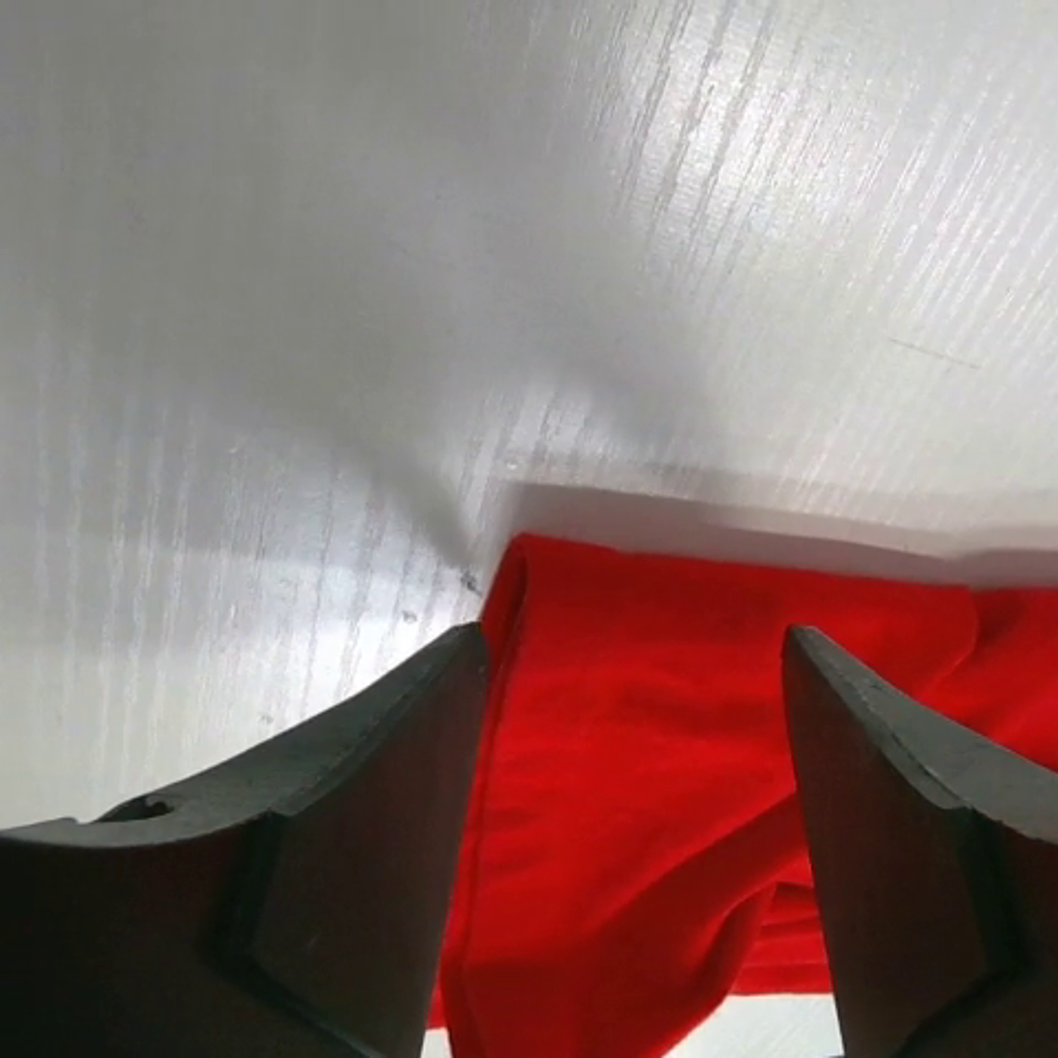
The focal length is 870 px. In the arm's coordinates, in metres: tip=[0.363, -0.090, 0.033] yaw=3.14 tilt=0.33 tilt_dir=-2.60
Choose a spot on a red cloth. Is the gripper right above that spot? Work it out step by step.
Red cloth: at (631, 891)
Where the gripper would land: (614, 596)
Gap right in the image ≈ -0.001 m
Gap up in the image ≈ -0.085 m
Image right, in the arm's axes = (cos(yaw), sin(yaw)) = (cos(3.14), sin(3.14)) = (-1.000, 0.002)
Image up, in the arm's axes = (-sin(yaw), cos(yaw)) = (-0.002, -1.000)
Move = gap right × image right + gap up × image up = -0.001 × (-1.000, 0.002) + (-0.085) × (-0.002, -1.000) = (0.001, 0.085) m
Goal = tip + move = (0.363, -0.090) + (0.001, 0.085) = (0.364, -0.005) m
Length of the move = √(0.001² + 0.085²) = 0.085 m
Lined up (within 0.02 m)? 0.085 ≥ 0.02, so no
